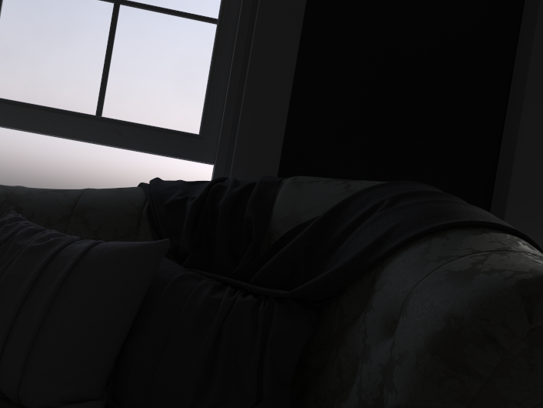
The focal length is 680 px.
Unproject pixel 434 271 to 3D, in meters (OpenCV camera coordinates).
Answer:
(0.31, 0.13, 1.32)

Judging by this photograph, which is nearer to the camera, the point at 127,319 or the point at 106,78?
the point at 127,319

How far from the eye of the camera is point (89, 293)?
5.19ft

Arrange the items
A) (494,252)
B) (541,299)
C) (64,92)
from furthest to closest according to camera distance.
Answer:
(64,92), (494,252), (541,299)

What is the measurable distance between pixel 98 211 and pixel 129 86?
0.79 m

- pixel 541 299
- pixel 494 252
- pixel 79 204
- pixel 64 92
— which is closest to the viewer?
pixel 541 299

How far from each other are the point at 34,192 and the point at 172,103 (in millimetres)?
772

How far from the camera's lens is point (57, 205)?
203cm

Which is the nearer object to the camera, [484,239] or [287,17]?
[484,239]

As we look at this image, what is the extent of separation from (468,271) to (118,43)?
1.85 m

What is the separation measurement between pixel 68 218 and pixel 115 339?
529 mm

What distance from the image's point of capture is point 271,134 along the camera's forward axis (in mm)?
2614

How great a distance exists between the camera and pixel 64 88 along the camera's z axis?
8.55 ft

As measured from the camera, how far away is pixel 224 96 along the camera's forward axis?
267 cm

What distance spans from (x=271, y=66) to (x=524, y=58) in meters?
1.05

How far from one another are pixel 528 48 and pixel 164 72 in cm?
146

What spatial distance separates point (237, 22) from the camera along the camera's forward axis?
269 centimetres

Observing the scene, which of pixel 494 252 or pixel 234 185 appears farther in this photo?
pixel 234 185

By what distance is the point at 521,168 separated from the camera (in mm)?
2765

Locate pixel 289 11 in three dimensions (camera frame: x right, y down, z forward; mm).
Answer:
(68, -729, 2638)

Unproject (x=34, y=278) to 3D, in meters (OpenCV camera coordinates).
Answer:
(-0.56, 0.18, 1.60)

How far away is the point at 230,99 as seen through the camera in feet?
8.61

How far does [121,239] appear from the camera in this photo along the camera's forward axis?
196 centimetres
